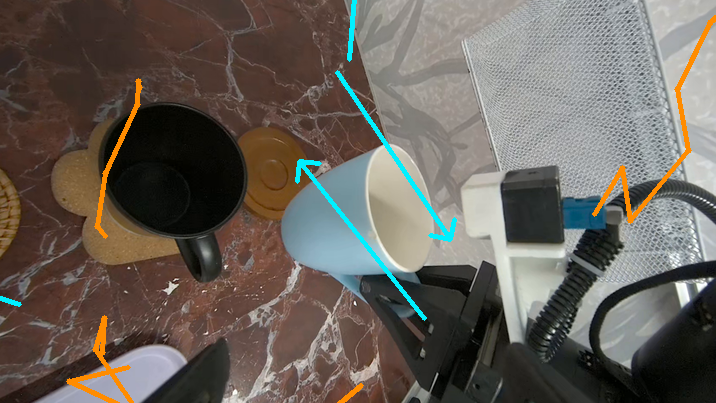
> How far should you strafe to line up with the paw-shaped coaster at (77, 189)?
left 23.1 cm
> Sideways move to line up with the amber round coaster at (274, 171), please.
left 11.1 cm
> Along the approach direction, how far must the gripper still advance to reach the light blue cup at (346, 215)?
9.3 cm
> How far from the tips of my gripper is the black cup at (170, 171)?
27.2 cm
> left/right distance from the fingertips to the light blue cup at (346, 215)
left 1.0 cm
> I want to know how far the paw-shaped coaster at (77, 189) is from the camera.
23.3 cm
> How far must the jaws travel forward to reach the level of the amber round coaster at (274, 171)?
27.7 cm
